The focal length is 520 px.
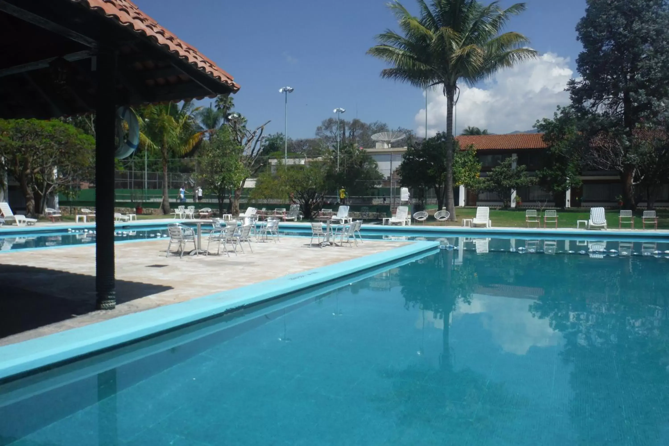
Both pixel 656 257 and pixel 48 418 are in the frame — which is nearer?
pixel 48 418

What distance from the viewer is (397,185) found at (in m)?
36.0

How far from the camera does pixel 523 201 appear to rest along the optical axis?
146 feet

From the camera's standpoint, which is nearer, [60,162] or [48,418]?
[48,418]

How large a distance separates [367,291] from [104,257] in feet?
15.8

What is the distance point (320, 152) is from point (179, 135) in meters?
9.12

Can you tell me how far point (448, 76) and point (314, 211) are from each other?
9.97m

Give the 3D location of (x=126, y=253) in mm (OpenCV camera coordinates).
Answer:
(-5222, 757, 13117)

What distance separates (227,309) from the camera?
7328 mm

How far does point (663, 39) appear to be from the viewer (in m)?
30.9

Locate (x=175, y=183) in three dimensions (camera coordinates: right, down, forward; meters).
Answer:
(-11.42, -2.82, 37.53)

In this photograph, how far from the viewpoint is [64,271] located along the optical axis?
9.98m

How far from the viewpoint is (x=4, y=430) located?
394 cm

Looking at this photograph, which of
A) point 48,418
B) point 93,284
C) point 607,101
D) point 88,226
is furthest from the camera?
point 607,101

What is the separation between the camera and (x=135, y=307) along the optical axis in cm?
705

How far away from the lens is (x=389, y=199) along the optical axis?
97.1 ft

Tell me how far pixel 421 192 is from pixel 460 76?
7.18 m

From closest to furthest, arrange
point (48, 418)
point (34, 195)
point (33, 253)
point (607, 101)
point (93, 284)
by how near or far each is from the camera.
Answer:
point (48, 418), point (93, 284), point (33, 253), point (34, 195), point (607, 101)

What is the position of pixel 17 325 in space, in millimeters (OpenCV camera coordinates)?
(-3631, 1180, 6000)

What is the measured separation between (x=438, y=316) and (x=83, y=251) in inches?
387

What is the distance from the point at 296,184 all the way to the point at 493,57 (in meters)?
11.2

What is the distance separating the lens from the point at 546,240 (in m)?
20.3
